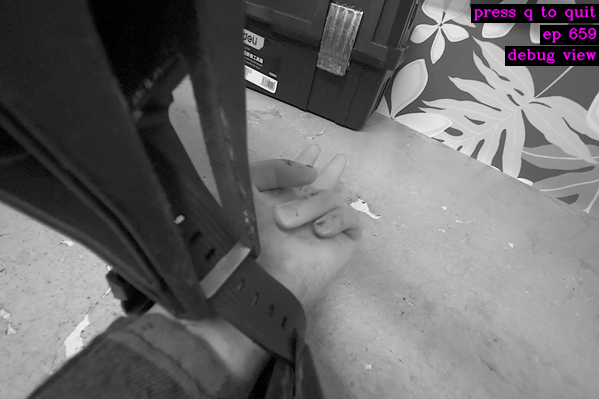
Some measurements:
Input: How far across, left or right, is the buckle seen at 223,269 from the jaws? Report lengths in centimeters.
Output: left 2.2
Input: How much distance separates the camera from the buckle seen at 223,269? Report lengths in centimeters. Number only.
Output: 7.8
